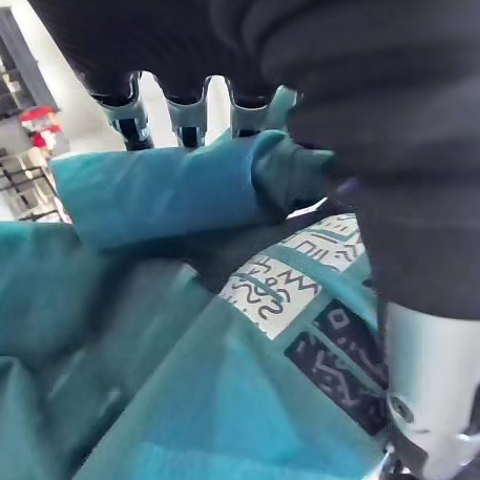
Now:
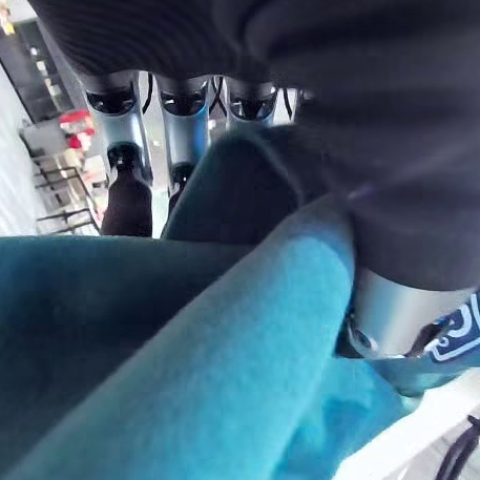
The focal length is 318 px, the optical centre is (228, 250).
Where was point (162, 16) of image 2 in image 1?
on the gripper
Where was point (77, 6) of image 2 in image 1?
on the gripper
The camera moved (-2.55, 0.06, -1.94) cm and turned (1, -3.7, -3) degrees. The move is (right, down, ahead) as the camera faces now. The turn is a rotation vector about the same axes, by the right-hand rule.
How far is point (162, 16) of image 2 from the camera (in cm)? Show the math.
In image 1: it moves with the camera, so can't triangulate
Estimated depth ≈ 7.1 cm
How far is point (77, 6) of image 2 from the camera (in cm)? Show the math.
In image 1: it moves with the camera, so can't triangulate
Estimated depth ≈ 7.3 cm
